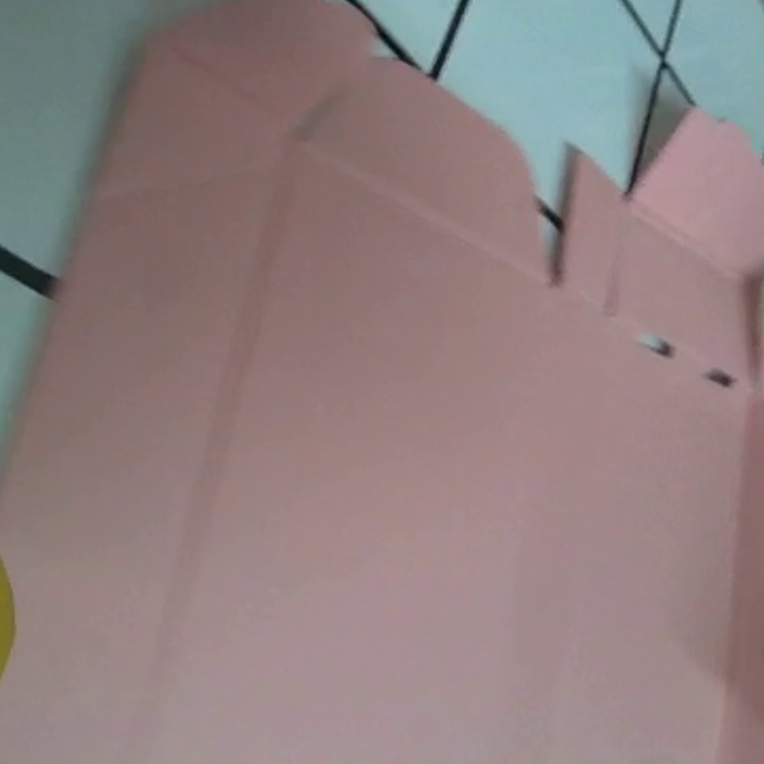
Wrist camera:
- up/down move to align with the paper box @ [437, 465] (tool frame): down: 3 in
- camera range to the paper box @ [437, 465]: 9 in
